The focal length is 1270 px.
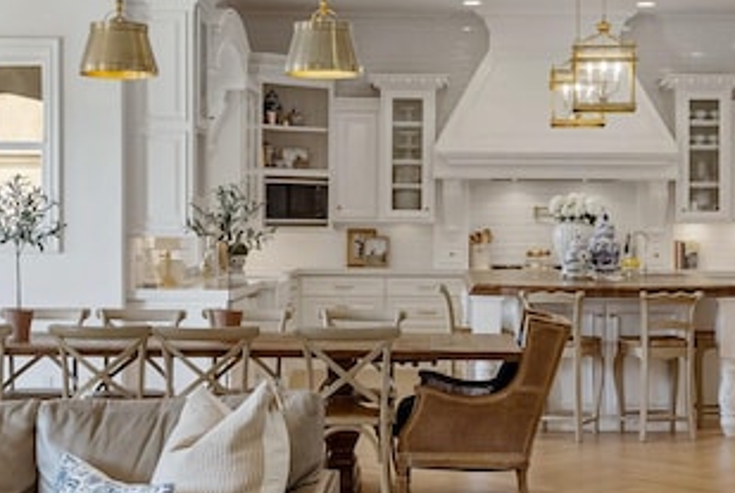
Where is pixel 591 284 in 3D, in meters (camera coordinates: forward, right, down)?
(7.58, 1.34, 0.23)

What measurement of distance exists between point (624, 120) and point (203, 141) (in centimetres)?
418

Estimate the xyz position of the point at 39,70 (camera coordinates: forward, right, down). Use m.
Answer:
(7.49, -1.91, -1.03)

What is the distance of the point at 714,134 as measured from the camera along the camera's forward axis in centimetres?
1115

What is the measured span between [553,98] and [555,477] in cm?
506

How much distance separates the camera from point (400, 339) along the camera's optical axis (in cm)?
586

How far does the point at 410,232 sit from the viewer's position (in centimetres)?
1155

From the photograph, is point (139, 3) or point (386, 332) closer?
point (386, 332)

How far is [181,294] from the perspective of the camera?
767cm

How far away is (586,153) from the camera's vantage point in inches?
430

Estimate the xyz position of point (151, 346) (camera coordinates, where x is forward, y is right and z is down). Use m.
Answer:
(5.89, -0.99, 0.46)

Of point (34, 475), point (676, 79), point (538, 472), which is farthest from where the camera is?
point (676, 79)

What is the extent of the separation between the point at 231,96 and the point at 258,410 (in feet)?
20.9

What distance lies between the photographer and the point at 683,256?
36.8ft

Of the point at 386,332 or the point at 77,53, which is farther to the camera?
the point at 77,53

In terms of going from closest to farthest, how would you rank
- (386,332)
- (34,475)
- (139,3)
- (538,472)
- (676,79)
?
(34,475), (386,332), (538,472), (139,3), (676,79)

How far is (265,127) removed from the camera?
10.8m

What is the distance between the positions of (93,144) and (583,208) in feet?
10.6

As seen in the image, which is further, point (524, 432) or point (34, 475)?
point (524, 432)

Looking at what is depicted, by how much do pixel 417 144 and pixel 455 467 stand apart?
19.5 feet

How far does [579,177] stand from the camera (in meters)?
11.1

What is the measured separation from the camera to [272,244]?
37.6ft

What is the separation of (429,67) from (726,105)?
2.68 meters
